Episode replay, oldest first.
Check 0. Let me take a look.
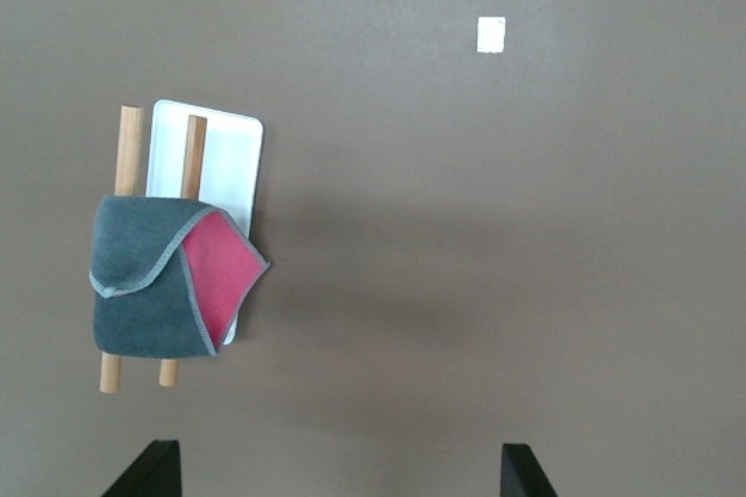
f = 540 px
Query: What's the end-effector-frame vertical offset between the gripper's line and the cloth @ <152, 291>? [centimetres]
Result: 0.4 cm up.
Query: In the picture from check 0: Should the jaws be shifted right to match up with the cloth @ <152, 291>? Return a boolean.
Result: False
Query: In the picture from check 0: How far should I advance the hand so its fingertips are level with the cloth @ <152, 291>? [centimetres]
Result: 26.7 cm.
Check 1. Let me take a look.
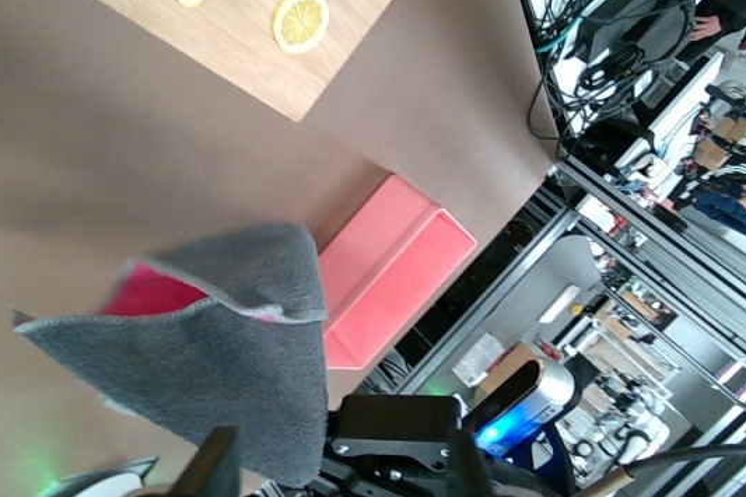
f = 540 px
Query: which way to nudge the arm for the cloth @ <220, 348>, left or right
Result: Left.
